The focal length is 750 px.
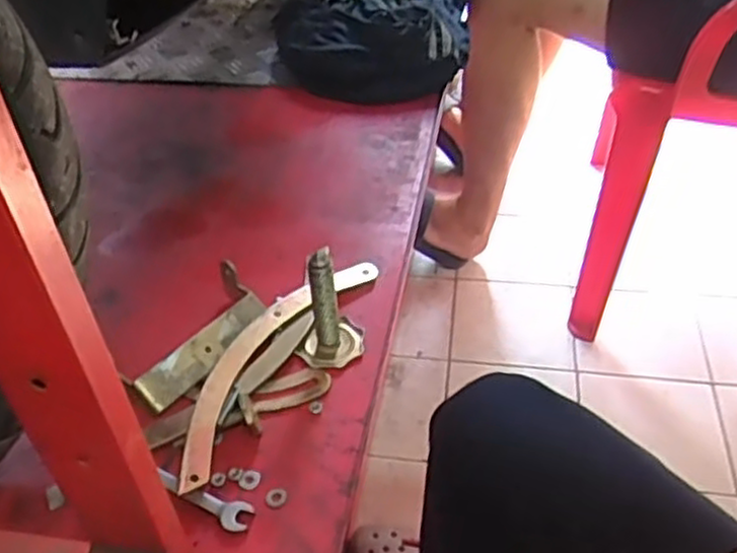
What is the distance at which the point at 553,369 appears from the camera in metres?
1.22

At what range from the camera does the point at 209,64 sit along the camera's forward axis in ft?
3.24

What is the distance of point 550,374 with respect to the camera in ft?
3.99

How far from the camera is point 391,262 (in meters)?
0.68

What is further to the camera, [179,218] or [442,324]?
[442,324]

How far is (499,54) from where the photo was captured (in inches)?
45.40

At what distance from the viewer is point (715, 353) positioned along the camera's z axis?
4.140 feet

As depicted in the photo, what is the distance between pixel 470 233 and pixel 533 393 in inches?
34.62

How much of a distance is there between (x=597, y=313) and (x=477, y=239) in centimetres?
24.9

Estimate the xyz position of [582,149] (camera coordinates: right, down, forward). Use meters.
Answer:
(0.452, -0.267, 1.639)

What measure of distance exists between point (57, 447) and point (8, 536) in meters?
0.20

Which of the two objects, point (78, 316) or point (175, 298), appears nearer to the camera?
point (78, 316)

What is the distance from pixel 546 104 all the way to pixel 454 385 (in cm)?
65.7

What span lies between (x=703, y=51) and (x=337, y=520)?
78.9 centimetres

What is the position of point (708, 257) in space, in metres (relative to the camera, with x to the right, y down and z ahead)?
(0.651, -0.035, 1.486)

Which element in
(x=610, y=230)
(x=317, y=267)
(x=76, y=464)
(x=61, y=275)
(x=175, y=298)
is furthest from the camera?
(x=610, y=230)

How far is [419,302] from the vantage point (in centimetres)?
135.3

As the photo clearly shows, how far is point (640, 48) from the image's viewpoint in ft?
3.38

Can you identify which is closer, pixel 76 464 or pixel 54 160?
pixel 76 464

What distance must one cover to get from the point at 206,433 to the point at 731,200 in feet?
4.08

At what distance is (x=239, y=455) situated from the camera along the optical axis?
1.710ft

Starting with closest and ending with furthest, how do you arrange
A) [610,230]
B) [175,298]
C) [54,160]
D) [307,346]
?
[54,160] < [307,346] < [175,298] < [610,230]

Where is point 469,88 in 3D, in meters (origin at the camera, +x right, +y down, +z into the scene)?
(0.158, -0.294, 1.210)
